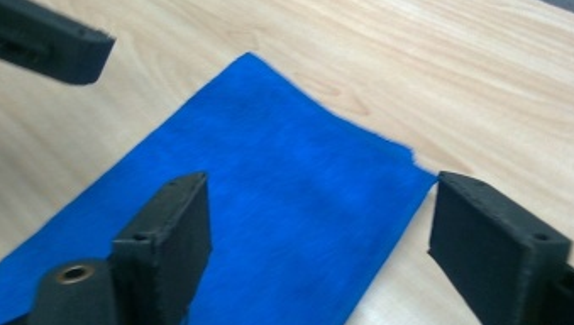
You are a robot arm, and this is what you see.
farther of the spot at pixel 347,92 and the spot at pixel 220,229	spot at pixel 347,92
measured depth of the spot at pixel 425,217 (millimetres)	201
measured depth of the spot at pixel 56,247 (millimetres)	197
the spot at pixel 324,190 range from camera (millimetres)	210
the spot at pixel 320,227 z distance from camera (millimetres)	197
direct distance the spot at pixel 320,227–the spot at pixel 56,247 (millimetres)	142
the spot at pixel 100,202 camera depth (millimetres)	211
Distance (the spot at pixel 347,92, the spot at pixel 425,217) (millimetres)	100
